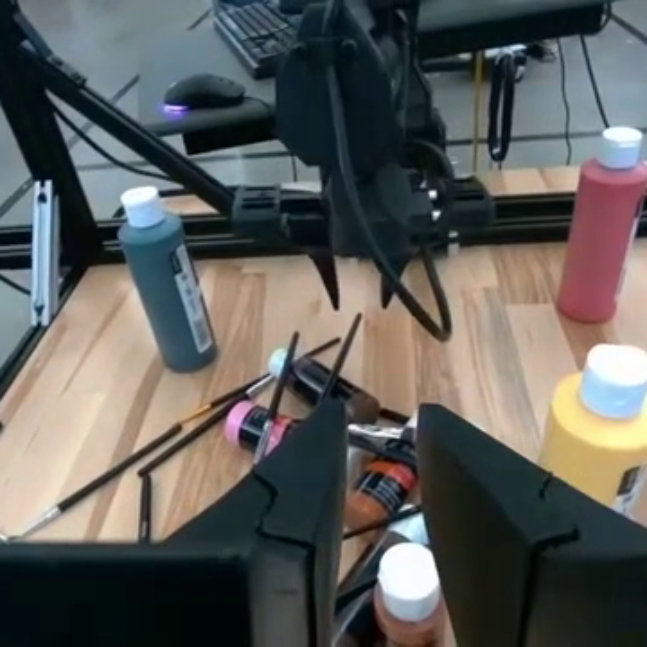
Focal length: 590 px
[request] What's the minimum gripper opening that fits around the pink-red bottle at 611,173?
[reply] 4.8 centimeters.
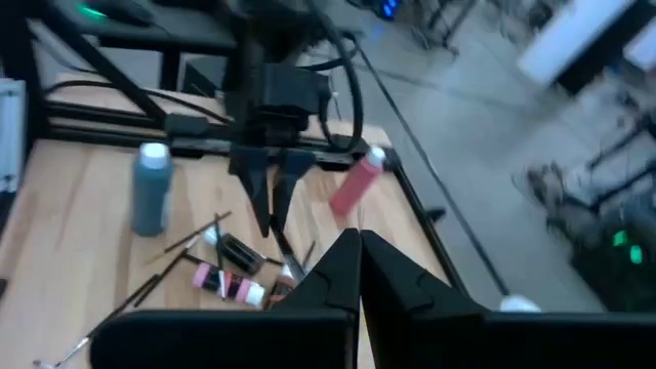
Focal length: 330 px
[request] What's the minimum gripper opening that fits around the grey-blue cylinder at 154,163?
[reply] 4.4 centimeters.
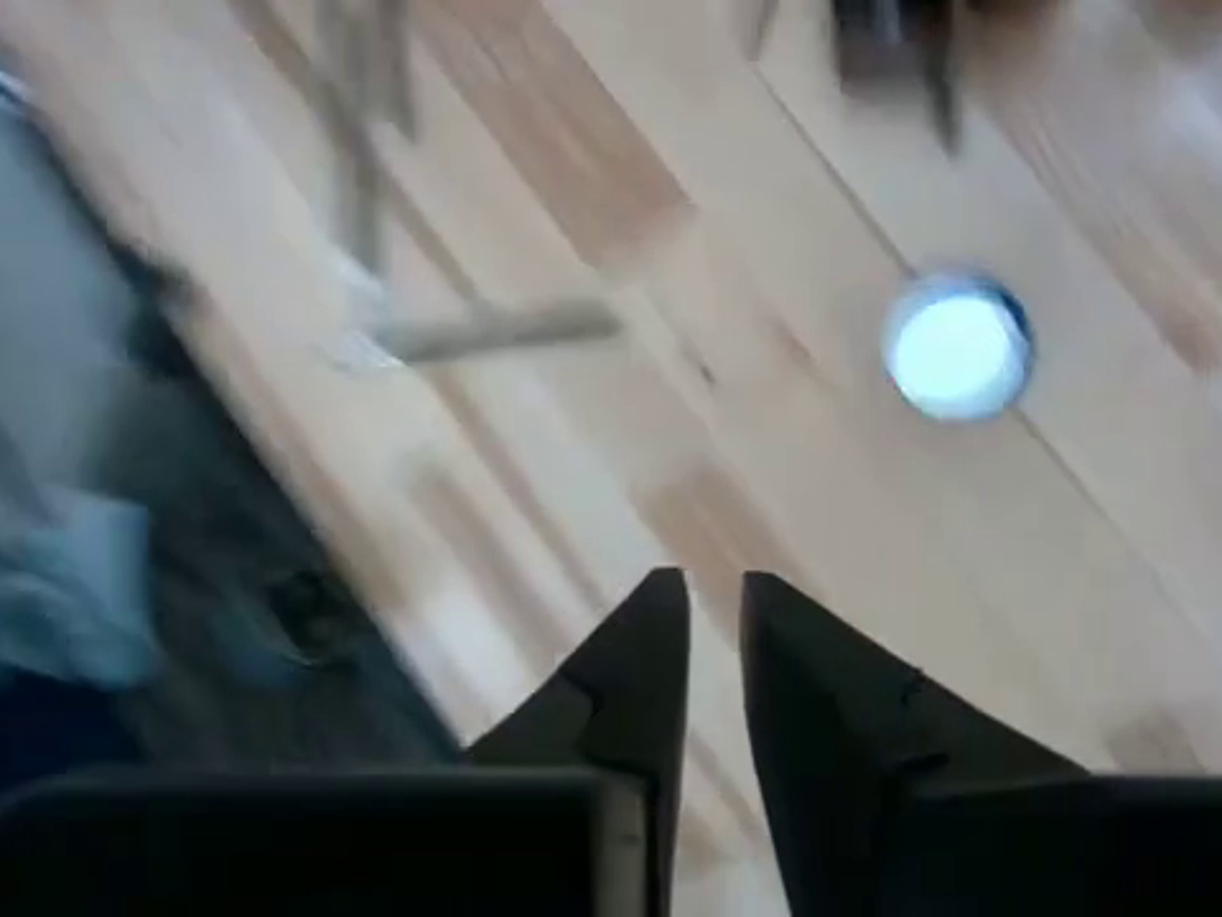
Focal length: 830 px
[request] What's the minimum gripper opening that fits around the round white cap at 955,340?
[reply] 3.0 centimeters.
